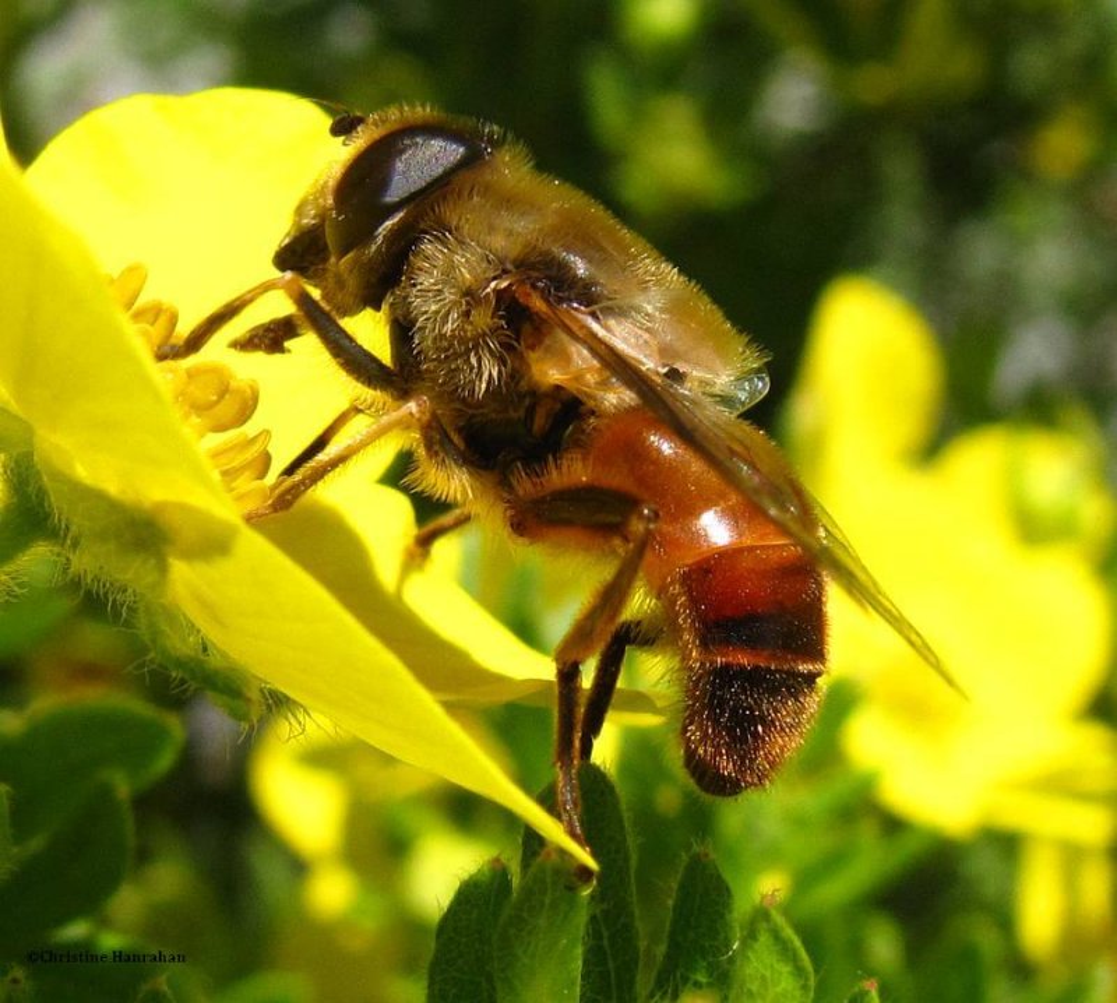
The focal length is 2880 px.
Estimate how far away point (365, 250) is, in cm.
5.6
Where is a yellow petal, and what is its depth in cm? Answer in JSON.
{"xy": [338, 665], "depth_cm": 4.4}
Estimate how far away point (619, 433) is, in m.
0.06
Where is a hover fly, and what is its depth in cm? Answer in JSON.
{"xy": [570, 426], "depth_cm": 5.6}
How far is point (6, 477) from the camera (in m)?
0.05
